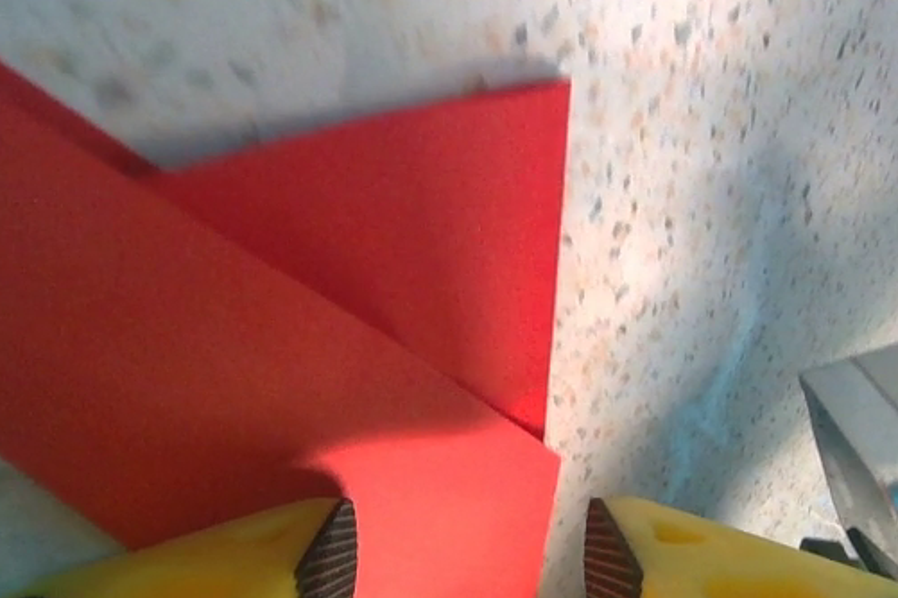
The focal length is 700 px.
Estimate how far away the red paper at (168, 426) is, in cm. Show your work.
Real size ≈ 3.1 cm
Opposite edges: (101, 524), (276, 271)
Apparent size = √((276 − 101)² + (524 − 271)²) = 308 px
Depth = focal length × real size ÷ apparent size = 700 × 3.1 ÷ 308 = 7.0 cm
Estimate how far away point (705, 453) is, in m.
0.18
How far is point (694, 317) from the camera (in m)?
0.14
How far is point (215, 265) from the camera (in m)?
0.07
